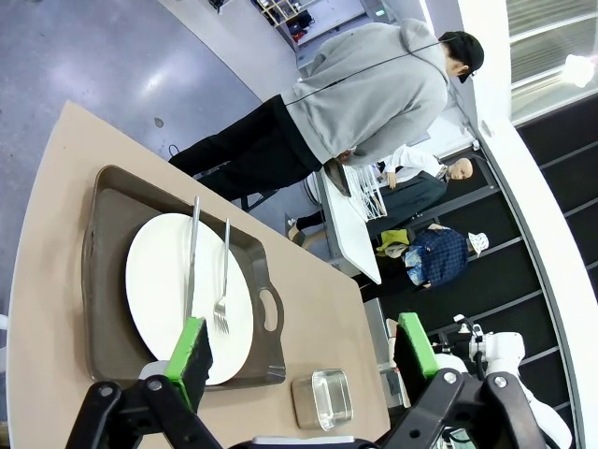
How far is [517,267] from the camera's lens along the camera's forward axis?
3.664m

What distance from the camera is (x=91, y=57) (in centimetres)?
139.8

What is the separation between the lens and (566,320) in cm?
301.4

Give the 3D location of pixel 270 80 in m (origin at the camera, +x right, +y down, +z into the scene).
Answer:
(-0.343, -1.819, 3.875)

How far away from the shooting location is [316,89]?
1088 mm

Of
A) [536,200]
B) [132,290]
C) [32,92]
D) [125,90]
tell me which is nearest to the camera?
[132,290]

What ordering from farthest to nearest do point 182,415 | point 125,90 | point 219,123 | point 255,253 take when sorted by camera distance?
1. point 219,123
2. point 125,90
3. point 255,253
4. point 182,415

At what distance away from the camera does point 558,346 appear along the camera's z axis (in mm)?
3071

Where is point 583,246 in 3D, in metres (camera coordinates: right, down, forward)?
(3.571, 0.211, 3.165)

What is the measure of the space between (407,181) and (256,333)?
6.578 feet

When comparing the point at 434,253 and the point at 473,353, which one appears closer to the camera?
the point at 473,353

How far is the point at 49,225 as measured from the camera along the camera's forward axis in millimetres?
310

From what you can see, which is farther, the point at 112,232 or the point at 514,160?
the point at 514,160

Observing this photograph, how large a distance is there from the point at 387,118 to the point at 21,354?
3.668 feet

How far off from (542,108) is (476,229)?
6.729ft

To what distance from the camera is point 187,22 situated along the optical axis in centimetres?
247.8

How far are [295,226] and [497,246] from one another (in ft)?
8.925

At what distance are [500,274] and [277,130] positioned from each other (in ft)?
12.552

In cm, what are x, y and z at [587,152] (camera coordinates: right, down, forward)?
(398.3, -105.6, 335.7)

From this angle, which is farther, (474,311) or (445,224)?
(445,224)

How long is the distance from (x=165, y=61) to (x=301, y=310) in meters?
2.069

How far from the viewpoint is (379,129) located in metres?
1.113

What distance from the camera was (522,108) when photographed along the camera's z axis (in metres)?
3.911
